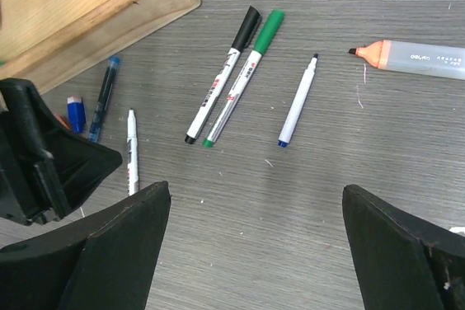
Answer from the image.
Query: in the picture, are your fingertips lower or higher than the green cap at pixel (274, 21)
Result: In the picture, the fingertips appear lower than the green cap at pixel (274, 21).
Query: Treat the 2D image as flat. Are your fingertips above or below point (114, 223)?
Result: In the 2D image, the fingertips are above point (114, 223).
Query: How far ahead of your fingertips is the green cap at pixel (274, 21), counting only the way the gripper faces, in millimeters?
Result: Close to 194 mm.
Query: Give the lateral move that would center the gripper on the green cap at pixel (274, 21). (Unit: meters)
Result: About 0.015 m to the right.
